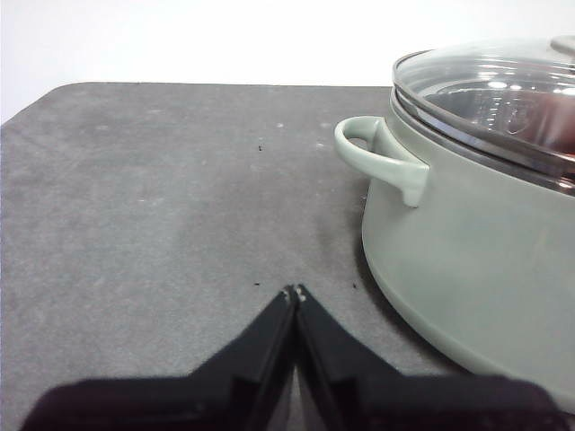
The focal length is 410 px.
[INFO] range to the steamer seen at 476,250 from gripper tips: 4.1 inches
